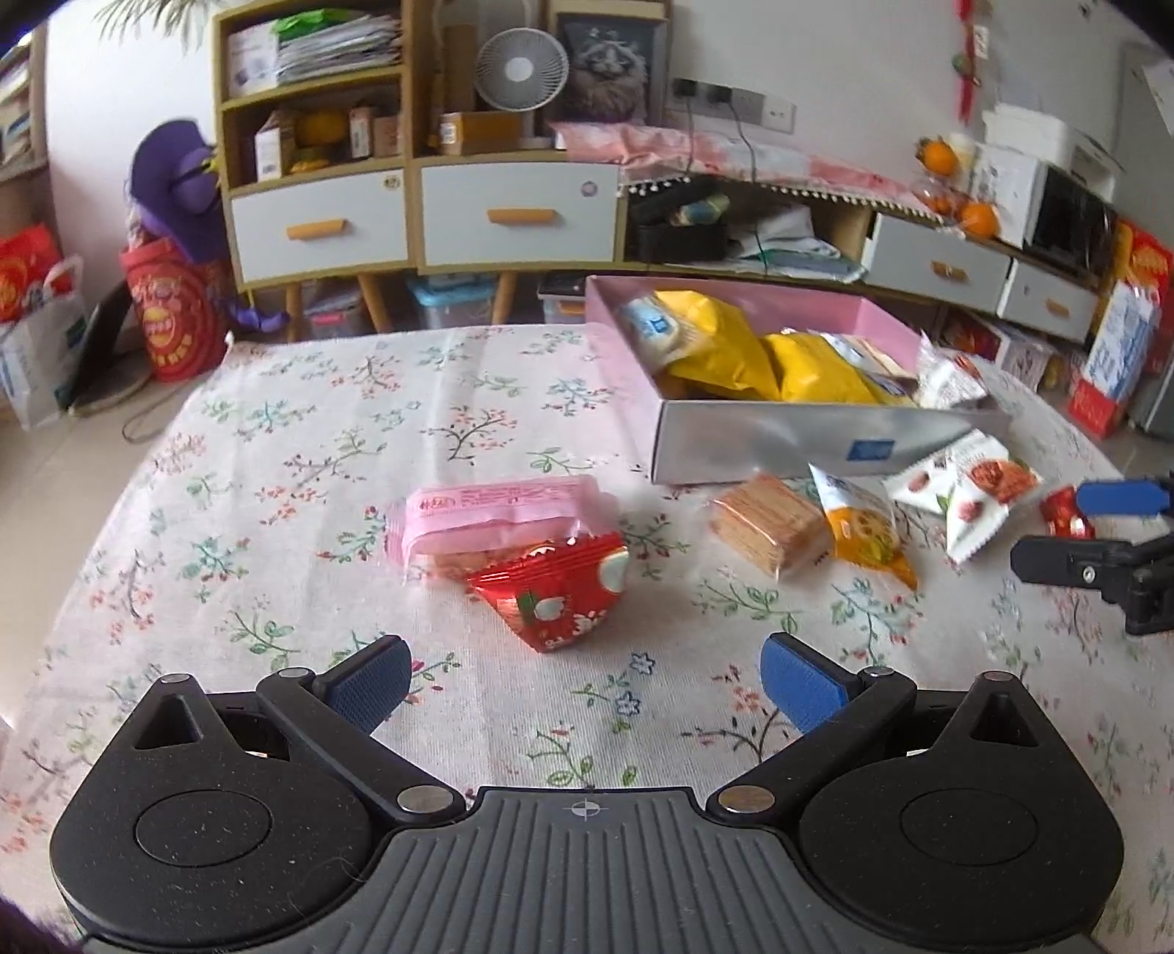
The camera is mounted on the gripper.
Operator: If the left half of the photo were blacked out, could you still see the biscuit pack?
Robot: Yes
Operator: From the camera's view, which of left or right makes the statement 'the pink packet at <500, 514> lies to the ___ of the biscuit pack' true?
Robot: Left
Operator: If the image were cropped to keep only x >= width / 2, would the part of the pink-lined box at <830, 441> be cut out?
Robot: No
